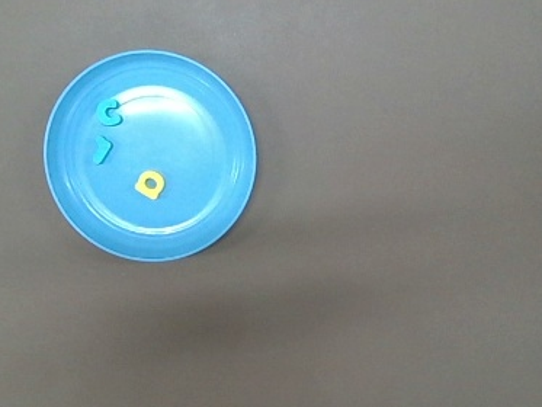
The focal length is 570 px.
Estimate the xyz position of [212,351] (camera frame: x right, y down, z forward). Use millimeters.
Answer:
(-61, 154, 585)

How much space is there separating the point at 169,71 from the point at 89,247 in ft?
0.628

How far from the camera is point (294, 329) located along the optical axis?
58.7cm

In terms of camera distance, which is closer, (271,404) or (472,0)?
(472,0)

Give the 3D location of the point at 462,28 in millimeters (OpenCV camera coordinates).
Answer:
(183, -168, 548)

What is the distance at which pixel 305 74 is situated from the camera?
546mm

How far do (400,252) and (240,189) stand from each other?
0.586 ft

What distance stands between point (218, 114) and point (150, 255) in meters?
0.151

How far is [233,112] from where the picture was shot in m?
0.530

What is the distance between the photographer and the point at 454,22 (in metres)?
0.547

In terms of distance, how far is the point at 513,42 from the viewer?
1.817ft

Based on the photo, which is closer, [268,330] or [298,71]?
[298,71]

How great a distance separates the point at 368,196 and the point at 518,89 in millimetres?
179

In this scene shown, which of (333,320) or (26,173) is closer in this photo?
(26,173)

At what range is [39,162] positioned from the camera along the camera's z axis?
54.1 centimetres

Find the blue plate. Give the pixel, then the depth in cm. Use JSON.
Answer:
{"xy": [204, 157], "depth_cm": 54.6}

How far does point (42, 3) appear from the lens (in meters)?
0.517

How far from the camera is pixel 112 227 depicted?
1.787 feet
